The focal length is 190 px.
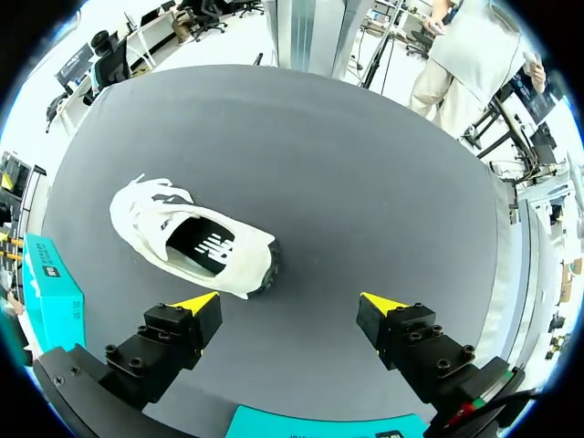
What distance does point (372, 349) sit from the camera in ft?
0.739

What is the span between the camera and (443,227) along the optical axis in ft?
0.884

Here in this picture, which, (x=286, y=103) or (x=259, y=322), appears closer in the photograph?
(x=259, y=322)

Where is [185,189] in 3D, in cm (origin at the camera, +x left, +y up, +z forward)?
(16.7, 5.4, 27.2)

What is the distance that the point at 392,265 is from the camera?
25.4 centimetres

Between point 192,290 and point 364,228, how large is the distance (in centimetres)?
26.5

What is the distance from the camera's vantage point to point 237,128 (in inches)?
11.75

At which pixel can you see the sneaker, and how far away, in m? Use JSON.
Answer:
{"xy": [191, 241], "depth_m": 0.219}

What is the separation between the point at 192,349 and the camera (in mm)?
64

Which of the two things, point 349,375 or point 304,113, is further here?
point 304,113

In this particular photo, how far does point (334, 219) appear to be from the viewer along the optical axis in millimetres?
266

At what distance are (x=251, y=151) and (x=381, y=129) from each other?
0.809 feet

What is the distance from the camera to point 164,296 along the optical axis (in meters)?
0.235

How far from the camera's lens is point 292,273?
0.249 meters

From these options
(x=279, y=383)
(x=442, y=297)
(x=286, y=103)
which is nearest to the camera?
(x=279, y=383)

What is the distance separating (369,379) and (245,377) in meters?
0.193

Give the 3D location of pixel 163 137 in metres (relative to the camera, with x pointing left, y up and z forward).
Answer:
(0.254, 0.173, 0.297)

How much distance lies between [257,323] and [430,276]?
0.921ft
